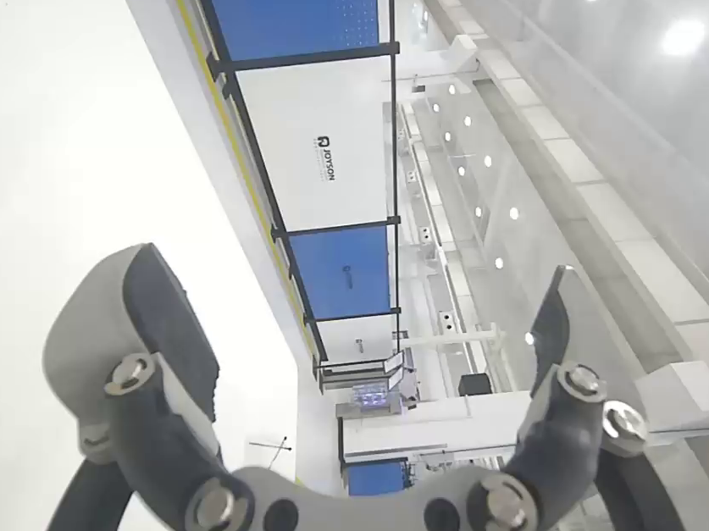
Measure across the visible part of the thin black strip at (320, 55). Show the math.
Real span ≈ 105.4 cm
Opposite edges: (219, 67), (399, 47)
Span in pixels = √((399 - 219)² + (67 - 47)²) = 181 px
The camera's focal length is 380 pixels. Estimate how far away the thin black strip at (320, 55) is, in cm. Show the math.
Distance from the camera = focal length · real span / span in pixels = 380 · 105.4 / 181 = 221.3 cm
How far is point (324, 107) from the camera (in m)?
2.348
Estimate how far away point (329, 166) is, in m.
2.613
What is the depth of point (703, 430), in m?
3.690
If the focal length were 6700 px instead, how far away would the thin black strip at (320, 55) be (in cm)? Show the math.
Distance from the camera = focal length · real span / span in pixels = 6700 · 105.4 / 181 = 3901.5 cm
